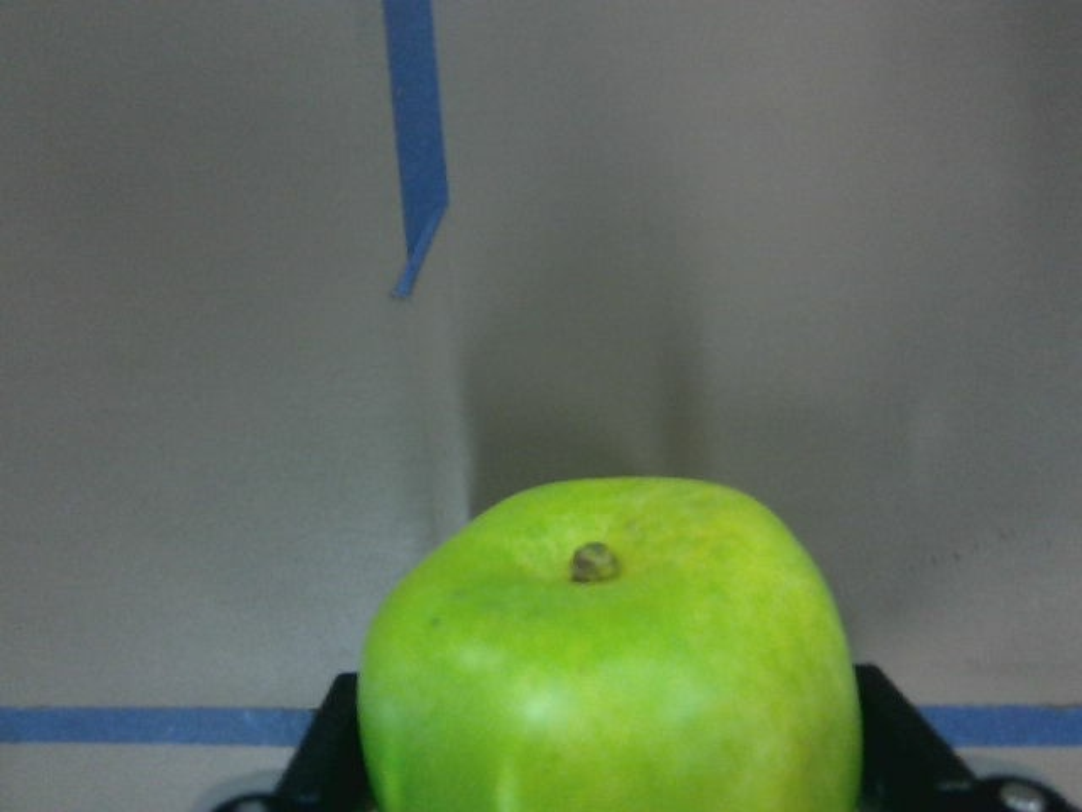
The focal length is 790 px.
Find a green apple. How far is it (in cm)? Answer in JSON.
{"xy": [621, 643], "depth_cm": 11.6}
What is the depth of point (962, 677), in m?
0.17
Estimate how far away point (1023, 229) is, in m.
0.15
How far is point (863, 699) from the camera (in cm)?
13.3
